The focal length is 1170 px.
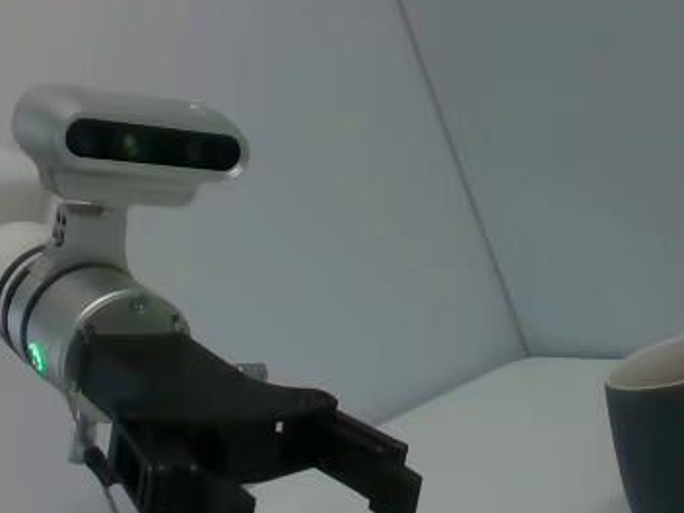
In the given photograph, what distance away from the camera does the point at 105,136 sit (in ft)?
1.614

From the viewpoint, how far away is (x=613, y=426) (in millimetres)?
542

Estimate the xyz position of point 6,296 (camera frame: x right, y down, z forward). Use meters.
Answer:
(-0.151, 0.018, 0.538)

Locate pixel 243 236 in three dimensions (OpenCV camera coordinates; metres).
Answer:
(-0.078, -0.016, 0.935)

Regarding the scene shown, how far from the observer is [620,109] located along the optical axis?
31.34 inches

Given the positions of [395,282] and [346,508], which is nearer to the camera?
[346,508]

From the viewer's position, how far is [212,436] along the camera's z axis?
439 millimetres

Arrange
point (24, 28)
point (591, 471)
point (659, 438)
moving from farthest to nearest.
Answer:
point (24, 28)
point (591, 471)
point (659, 438)

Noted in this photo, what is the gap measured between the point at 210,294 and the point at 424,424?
0.647 ft

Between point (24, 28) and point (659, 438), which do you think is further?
point (24, 28)

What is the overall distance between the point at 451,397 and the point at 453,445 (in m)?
0.142

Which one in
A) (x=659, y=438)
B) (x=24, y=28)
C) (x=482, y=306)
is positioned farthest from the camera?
(x=482, y=306)

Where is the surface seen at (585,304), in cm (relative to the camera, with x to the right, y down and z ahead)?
(19.0, 3.7, 91.2)

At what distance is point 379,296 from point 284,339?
0.091 m

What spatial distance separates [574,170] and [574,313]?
13.0cm

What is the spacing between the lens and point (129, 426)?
439 mm

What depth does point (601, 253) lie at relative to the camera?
34.32 inches

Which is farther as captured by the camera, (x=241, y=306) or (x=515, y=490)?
(x=241, y=306)

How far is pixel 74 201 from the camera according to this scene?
515mm

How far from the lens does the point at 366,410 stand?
3.189 ft

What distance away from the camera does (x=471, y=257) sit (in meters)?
1.013

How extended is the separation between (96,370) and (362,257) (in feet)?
1.659
